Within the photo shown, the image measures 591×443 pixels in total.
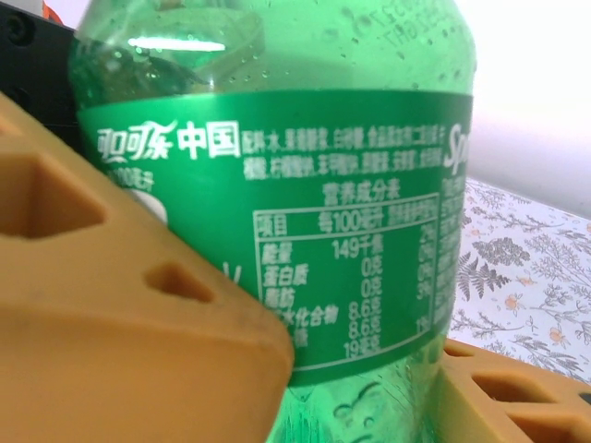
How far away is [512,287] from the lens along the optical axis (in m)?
0.48

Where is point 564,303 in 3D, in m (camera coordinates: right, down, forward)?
(0.344, 0.106, 0.462)

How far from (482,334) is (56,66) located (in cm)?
49.5

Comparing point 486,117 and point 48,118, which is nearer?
point 48,118

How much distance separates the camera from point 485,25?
518mm

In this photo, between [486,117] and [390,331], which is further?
[486,117]

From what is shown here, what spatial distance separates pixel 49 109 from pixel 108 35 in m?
0.04

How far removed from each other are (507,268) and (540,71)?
0.28 metres

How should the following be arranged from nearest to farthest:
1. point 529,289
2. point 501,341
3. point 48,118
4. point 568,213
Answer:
point 48,118, point 501,341, point 529,289, point 568,213

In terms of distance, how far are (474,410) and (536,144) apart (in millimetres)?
642

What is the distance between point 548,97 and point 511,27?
11.6 cm

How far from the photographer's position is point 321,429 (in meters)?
0.06

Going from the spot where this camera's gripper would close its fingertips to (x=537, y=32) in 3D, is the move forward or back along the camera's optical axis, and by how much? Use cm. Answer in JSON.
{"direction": "forward", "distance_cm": 39.1}

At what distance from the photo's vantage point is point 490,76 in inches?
21.88

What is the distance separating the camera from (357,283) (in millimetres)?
54

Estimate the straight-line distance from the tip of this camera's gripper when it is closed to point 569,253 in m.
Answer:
0.57

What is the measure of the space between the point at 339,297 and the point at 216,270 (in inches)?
0.71

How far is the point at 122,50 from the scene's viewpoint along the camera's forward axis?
0.05 metres

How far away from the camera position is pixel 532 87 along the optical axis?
20.81 inches

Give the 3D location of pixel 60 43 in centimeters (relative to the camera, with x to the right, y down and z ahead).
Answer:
(-5.4, -4.1, 8.3)

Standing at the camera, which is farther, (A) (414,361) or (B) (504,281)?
(B) (504,281)

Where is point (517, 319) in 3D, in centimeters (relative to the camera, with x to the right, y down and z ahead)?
(27.9, 12.5, 45.5)

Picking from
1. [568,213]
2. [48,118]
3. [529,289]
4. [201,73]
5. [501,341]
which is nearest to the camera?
[201,73]

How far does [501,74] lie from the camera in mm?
544

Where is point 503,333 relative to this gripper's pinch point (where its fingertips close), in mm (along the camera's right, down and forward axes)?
(255, 105, 352)

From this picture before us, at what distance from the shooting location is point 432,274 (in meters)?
0.06

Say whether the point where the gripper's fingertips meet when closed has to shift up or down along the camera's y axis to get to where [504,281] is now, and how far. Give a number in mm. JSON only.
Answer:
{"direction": "down", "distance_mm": 49}
